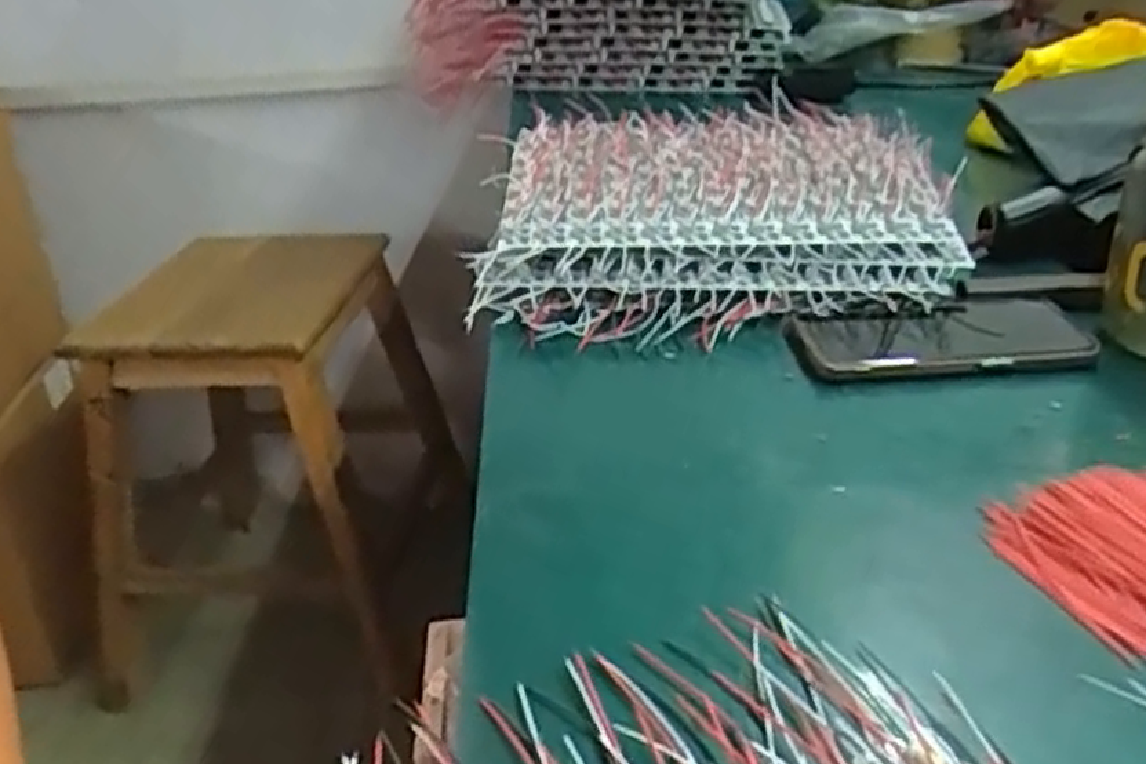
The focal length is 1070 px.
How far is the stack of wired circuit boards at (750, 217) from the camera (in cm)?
77.9
